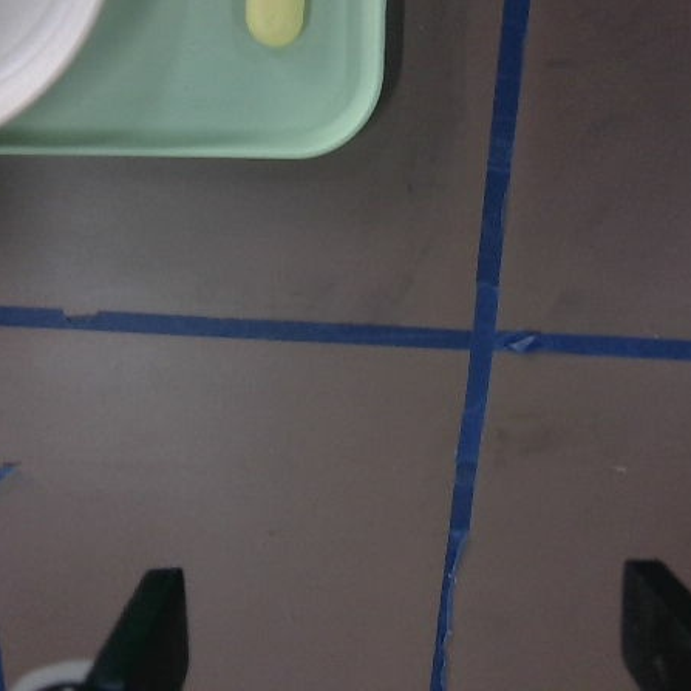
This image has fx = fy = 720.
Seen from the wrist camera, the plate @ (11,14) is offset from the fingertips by 14.6 centimeters left.
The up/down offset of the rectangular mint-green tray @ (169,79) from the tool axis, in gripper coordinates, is 14.2 centimeters up.
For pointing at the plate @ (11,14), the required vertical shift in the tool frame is up.
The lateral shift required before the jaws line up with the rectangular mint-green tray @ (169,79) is 8.5 centimeters left.
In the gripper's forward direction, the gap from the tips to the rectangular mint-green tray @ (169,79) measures 14.5 centimeters.
